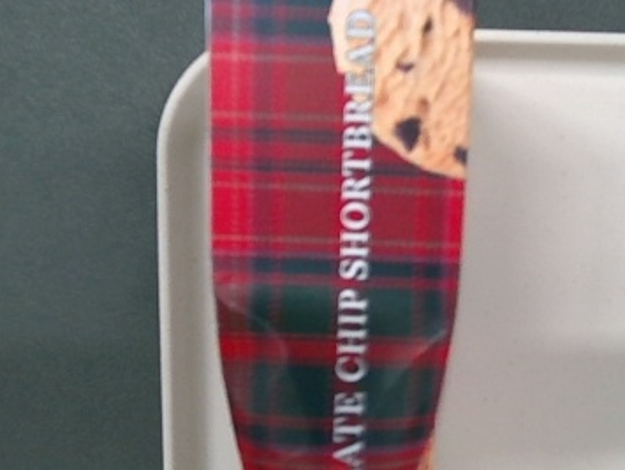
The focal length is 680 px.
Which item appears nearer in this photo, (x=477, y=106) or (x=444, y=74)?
(x=444, y=74)

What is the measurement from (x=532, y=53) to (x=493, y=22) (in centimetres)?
1.4

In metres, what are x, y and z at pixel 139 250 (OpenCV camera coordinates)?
(-0.050, 0.005, 0.208)

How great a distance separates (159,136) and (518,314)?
113 mm

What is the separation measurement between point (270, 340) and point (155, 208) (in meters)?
0.111

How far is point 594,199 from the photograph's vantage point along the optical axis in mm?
190

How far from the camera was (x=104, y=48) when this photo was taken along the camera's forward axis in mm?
206

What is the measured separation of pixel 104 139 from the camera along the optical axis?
20.8 cm

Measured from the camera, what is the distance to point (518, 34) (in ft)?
0.610

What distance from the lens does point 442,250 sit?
0.104m

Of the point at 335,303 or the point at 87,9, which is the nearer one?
the point at 335,303

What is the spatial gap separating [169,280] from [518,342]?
0.102 meters

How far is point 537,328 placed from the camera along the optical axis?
19.3 centimetres

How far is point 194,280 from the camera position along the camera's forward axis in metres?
0.203

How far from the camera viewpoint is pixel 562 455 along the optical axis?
19.4 cm

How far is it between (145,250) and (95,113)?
0.136 ft

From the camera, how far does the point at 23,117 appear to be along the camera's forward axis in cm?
21.0

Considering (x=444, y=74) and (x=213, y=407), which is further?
(x=213, y=407)

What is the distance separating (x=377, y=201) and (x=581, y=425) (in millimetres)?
130

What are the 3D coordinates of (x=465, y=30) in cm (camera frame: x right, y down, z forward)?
(2.3, -3.0, 10.1)

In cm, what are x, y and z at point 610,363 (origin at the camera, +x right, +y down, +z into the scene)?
(8.8, 3.8, 19.2)
